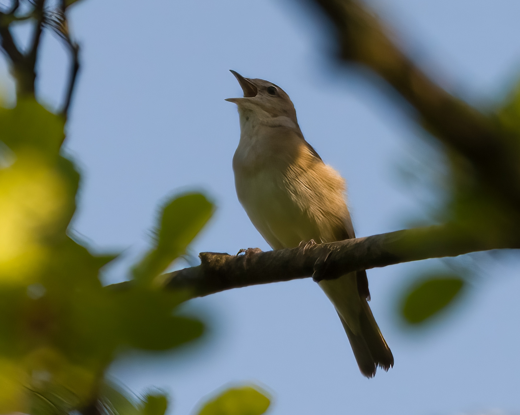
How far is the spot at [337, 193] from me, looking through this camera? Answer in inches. 18.5
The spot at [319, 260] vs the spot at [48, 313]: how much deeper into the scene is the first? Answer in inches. 5.5
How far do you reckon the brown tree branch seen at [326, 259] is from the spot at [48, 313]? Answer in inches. 6.2
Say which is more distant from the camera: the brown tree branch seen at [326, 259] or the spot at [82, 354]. brown tree branch seen at [326, 259]
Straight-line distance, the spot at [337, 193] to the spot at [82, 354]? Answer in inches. 11.0
